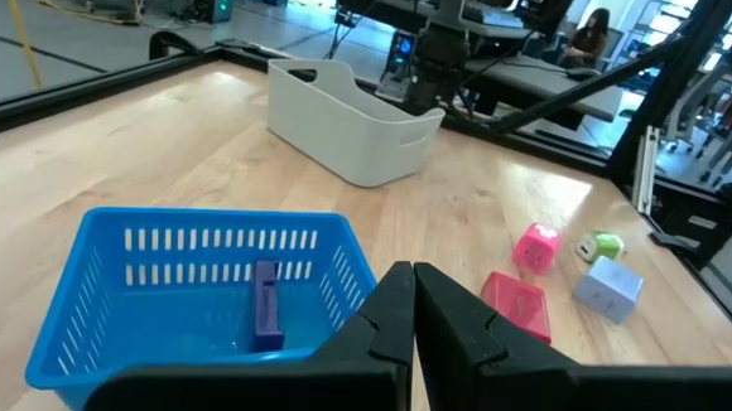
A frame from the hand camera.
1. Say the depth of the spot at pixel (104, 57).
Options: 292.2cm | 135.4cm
292.2cm
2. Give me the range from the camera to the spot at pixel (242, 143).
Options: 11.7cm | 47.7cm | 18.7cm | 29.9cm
47.7cm
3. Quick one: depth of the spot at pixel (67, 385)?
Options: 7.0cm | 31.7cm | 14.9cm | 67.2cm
14.9cm
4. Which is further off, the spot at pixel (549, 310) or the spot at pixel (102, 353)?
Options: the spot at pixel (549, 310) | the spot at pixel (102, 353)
the spot at pixel (549, 310)
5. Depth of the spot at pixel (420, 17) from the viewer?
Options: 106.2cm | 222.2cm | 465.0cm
106.2cm
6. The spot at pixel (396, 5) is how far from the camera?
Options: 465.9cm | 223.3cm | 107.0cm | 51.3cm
107.0cm
